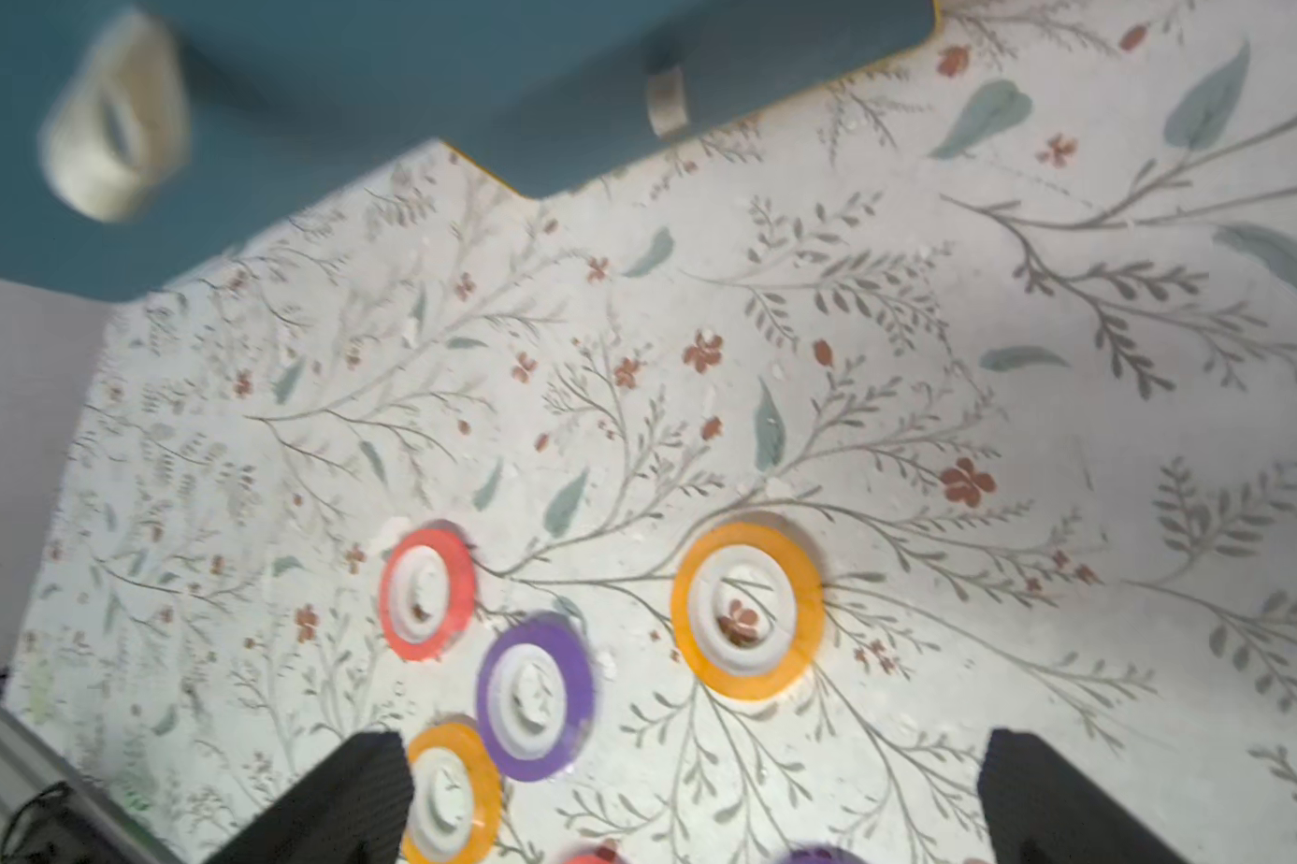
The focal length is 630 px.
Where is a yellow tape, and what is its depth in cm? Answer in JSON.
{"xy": [759, 537], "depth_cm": 22.1}
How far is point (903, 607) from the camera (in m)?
0.198
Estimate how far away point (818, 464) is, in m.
0.219
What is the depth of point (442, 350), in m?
0.322
